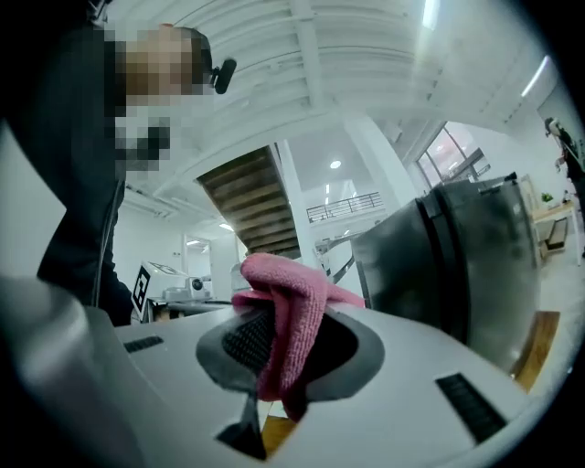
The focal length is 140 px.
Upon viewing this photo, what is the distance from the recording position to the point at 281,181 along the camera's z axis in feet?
7.238

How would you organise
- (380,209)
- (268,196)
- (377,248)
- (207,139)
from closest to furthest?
(377,248) < (207,139) < (268,196) < (380,209)

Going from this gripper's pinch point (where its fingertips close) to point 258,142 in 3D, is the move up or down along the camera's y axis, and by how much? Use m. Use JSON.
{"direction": "up", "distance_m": 1.168}

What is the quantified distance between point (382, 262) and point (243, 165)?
213.3 centimetres

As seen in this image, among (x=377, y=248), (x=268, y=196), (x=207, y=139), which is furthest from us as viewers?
(x=268, y=196)

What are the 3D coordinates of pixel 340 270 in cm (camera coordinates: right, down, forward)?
(52.8, 40.0, 139.8)

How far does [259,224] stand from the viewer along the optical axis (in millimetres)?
2705

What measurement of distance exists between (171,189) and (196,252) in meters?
1.746

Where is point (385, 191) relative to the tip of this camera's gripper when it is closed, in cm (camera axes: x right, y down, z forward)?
(86.1, -42.4, 97.9)

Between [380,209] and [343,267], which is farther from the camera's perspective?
[380,209]

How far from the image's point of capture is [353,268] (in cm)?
132.9

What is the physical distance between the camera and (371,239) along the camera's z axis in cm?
30.2

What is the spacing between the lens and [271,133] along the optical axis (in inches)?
56.54

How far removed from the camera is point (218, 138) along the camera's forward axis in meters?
1.540

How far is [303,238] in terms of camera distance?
4.188 feet

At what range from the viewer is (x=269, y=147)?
177.6cm

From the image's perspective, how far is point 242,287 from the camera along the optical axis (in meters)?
2.085

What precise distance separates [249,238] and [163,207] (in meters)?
1.818

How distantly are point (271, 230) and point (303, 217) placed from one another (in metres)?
1.615

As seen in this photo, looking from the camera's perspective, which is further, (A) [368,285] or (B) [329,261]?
(B) [329,261]

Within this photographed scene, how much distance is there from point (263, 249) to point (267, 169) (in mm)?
1810

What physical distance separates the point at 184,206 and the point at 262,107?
2.222 metres

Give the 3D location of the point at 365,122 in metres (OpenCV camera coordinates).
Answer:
(0.774, -1.151, 1.114)

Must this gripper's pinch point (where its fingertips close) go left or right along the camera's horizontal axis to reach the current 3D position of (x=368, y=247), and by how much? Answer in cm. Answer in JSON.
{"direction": "right", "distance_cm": 20.6}

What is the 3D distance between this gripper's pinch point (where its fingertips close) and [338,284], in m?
1.455

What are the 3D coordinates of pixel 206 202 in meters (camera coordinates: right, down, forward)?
(-1.758, -0.624, 2.593)

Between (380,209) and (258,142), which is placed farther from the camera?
(380,209)
